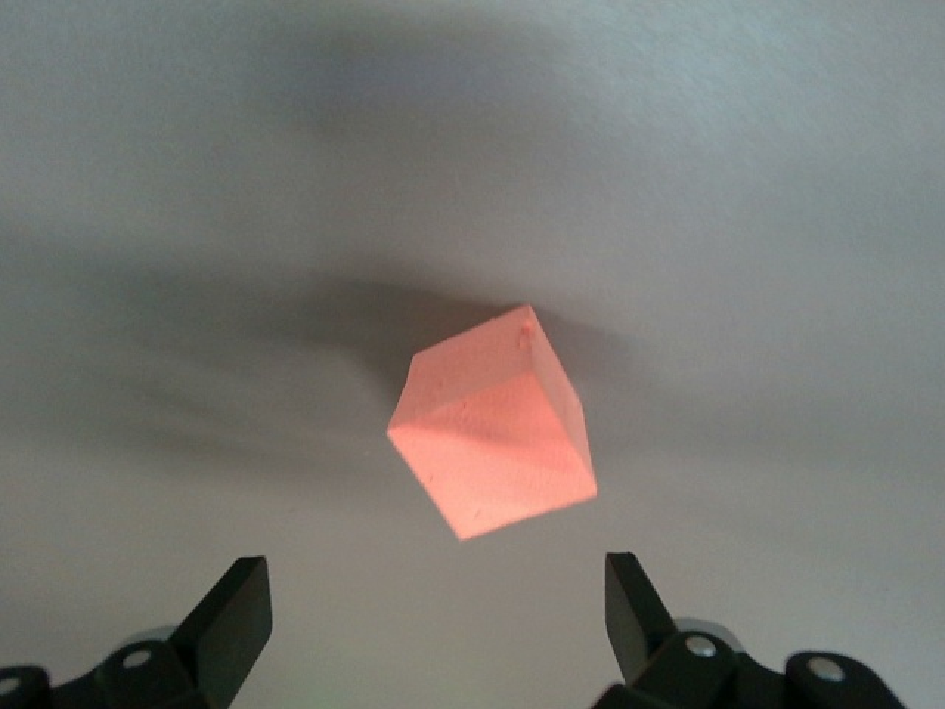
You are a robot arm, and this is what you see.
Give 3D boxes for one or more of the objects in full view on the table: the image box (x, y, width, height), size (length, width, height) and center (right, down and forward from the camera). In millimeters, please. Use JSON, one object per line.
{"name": "pink foam cube", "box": [387, 306, 210, 233], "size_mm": [63, 62, 60], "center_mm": [11, 24, 237]}

